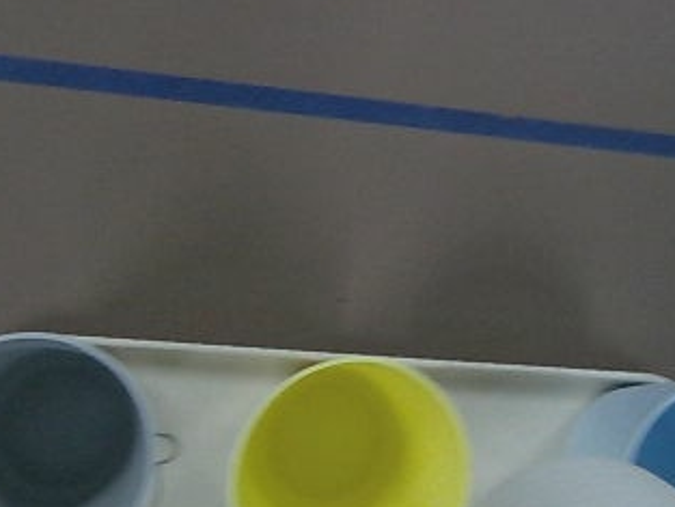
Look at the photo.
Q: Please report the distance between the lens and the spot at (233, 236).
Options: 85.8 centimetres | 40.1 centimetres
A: 40.1 centimetres
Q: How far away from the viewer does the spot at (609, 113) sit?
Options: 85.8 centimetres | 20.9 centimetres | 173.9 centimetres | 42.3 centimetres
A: 42.3 centimetres
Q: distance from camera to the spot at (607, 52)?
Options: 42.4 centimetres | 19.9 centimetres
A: 42.4 centimetres
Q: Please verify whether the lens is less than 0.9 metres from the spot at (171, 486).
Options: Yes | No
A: Yes
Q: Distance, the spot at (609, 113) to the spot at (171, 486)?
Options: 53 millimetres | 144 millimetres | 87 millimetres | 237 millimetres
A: 237 millimetres
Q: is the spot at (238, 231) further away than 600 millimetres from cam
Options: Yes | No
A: No
